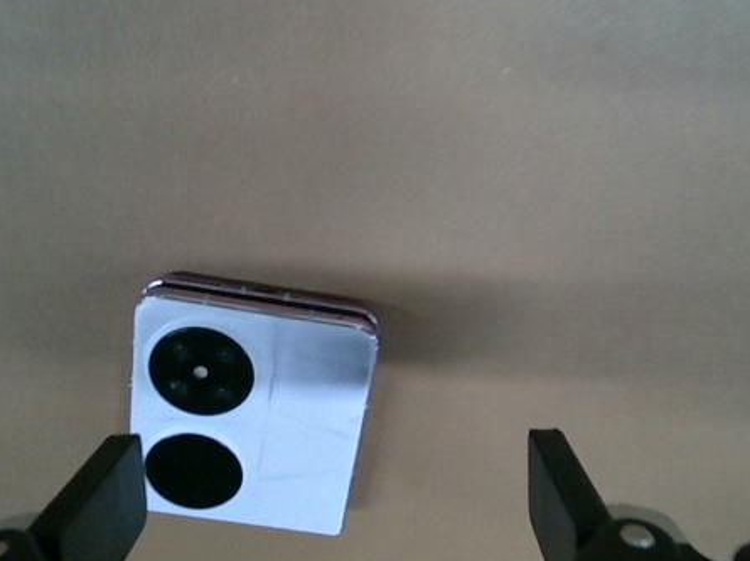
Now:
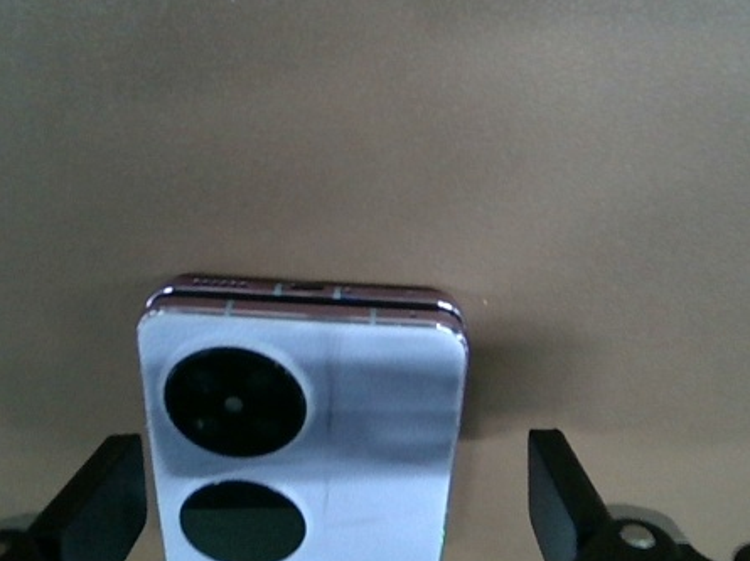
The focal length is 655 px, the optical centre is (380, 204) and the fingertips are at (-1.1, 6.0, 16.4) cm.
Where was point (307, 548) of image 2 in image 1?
[242, 495]
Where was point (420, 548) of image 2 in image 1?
[330, 503]
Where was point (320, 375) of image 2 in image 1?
[268, 356]
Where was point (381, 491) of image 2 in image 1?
[304, 452]
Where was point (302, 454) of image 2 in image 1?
[247, 417]
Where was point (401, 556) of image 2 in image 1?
[315, 509]
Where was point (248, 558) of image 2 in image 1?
[195, 500]
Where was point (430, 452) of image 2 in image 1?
[343, 424]
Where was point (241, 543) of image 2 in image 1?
[191, 487]
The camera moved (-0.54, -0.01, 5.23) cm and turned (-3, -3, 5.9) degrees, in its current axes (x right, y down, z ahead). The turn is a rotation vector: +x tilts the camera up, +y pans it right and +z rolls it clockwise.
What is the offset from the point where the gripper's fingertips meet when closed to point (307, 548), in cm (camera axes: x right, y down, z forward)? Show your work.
Match in image 1: (242, 495)
Lens distortion: small
With the camera's turn undone = (242, 495) rotated by (3, 3, -5.9) degrees = (308, 463)
Disparity in y = 463 - 548 = -85 px
Pixels from centre = 463 - 204 = 259 px
Depth = (focal length × move down - pixels from centre × move ahead) / disparity = (655 × (-0.01) - 259 × 5.23) / (-85) = (-6.55 - 1354.57) / (-85) = -1361.12 / (-85) = 16.0 cm
Right of the camera = (x - centre x) × depth / focal length = (307 - 380) × 16.0 / 655 = -1.8 cm
Down from the camera = (y - centre y) × depth / focal length = (548 - 204) × 16.0 / 655 = 8.4 cm
Offset = (right, down, depth) - fingertips = (-1.8, 8.4, 16.0) - (-1.1, 6.0, 16.4) = (-0.7, 2.4, -0.4) cm
Is that point where the fingertips would close? no
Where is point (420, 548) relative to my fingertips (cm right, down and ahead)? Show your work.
Match in image 1: (330, 503)
Lens distortion: small
With the camera's turn undone = (330, 503) rotated by (3, 3, -5.9) degrees = (394, 464)
Disparity in y = 464 - 548 = -84 px
Pixels from centre = 464 - 204 = 260 px
Depth = (focal length × move down - pixels from centre × move ahead) / disparity = (655 × (-0.01) - 260 × 5.23) / (-84) = (-6.55 - 1359.8) / (-84) = -1366.35 / (-84) = 16.3 cm
Right of the camera = (x - centre x) × depth / focal length = (420 - 380) × 16.3 / 655 = 1.0 cm
Down from the camera = (y - centre y) × depth / focal length = (548 - 204) × 16.3 / 655 = 8.6 cm
Offset = (right, down, depth) - fingertips = (1.0, 8.6, 16.3) - (-1.1, 6.0, 16.4) = (2.1, 2.6, -0.1) cm
Is that point where the fingertips would close? no
